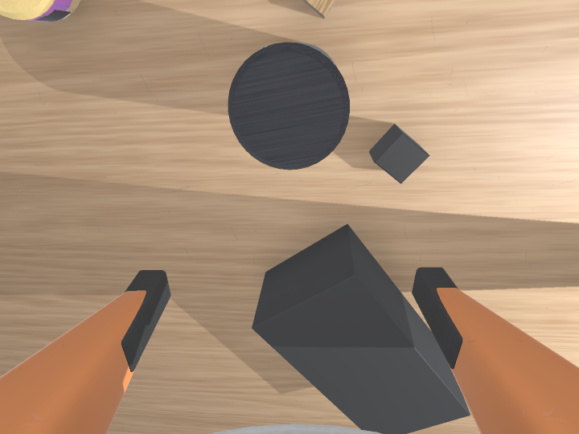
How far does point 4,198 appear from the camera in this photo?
0.359m

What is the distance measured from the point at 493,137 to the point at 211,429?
603mm

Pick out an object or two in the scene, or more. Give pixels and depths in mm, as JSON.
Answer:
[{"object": "can", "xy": [289, 105], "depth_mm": 167}, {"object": "box", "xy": [357, 337], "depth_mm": 293}, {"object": "cube", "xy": [398, 153], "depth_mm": 263}]

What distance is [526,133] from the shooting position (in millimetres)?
277

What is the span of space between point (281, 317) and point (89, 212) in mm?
247

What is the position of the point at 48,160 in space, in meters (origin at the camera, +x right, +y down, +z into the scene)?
(-0.250, -0.059, 0.331)

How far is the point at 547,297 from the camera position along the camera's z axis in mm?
357

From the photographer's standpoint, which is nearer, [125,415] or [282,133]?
[282,133]

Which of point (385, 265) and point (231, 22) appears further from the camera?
point (385, 265)

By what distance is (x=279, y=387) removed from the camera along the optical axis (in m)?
0.478

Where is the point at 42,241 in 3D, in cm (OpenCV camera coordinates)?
(-29.8, 3.0, 38.4)

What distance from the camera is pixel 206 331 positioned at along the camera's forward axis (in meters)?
0.434

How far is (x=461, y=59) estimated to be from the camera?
25.5 cm

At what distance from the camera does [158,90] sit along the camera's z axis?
0.288 m

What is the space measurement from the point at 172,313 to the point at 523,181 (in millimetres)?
426

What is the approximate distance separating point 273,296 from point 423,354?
0.503 feet

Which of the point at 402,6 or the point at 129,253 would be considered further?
the point at 129,253

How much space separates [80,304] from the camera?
43.1cm
